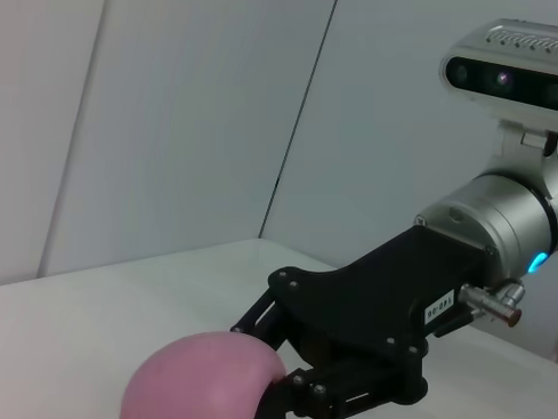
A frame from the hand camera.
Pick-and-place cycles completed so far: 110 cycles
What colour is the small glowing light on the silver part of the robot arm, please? Bright blue
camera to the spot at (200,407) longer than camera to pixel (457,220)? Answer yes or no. No.
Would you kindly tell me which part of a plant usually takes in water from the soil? The roots usually take in water from the soil.
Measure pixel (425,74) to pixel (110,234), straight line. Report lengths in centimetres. Approximately 42.6 cm.
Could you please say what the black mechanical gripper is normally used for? It is normally used for grasping and holding objects.
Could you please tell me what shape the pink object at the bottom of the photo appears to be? The visible part of the pink object has a rounded, dome-like shape.
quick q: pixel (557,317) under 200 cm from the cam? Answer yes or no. Yes.
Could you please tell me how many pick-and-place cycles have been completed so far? So far, 110 pick-and-place cycles have been completed.
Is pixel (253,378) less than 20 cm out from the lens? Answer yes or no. No.
